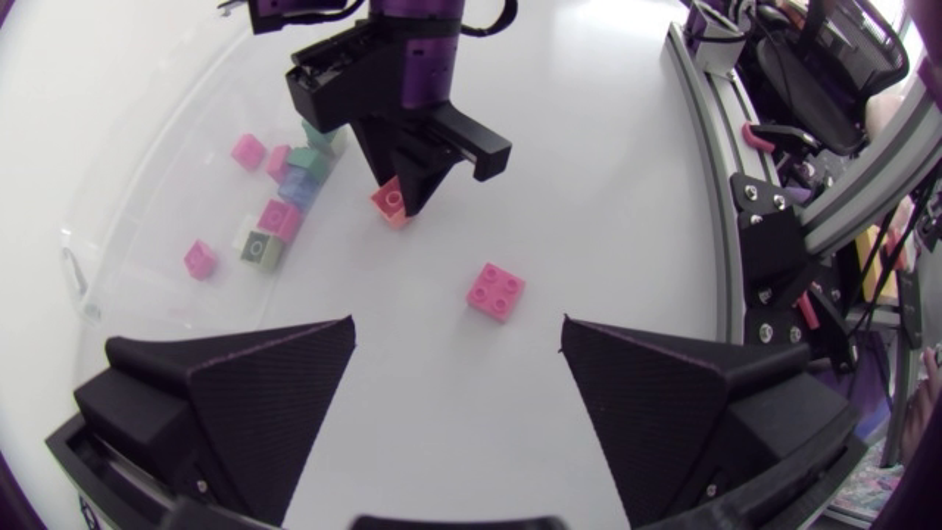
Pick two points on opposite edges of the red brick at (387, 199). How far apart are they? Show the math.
True span ≈ 3.8 cm
Edges: (383, 184), (395, 227)
Span in the image = √((395 - 383)² + (227 - 184)²) = 45 px
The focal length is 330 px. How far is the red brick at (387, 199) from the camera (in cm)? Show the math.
Depth = focal length × true span / span in the image = 330 × 3.8 / 45 = 27.9 cm
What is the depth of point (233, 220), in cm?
31.3
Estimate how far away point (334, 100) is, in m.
0.153
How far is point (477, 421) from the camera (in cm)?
21.2
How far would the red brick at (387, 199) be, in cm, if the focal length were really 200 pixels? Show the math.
Depth = focal length × true span / span in the image = 200 × 3.8 / 45 = 16.9 cm
